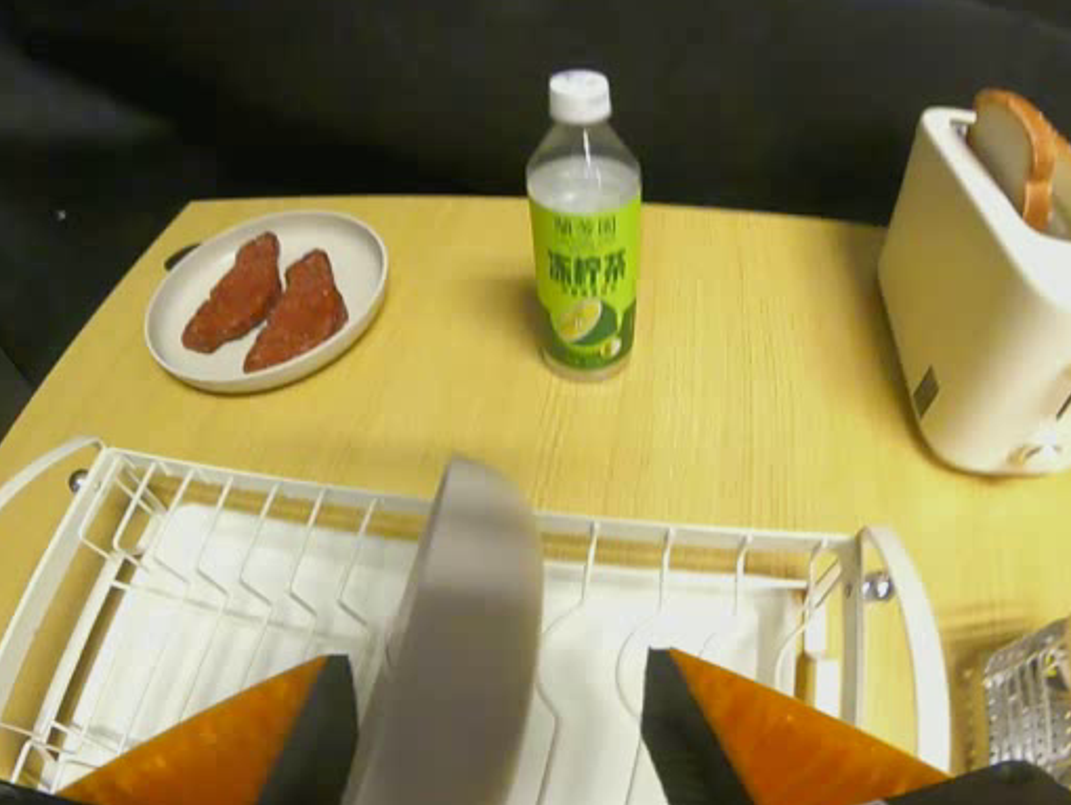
(1) Would a ruler show the drink bottle at [586, 225] as wider than 3 centimeters?
Solution: Yep.
(2) What's the distance to the drink bottle at [586, 225] from the camera position?
Solution: It's 32.7 centimeters away.
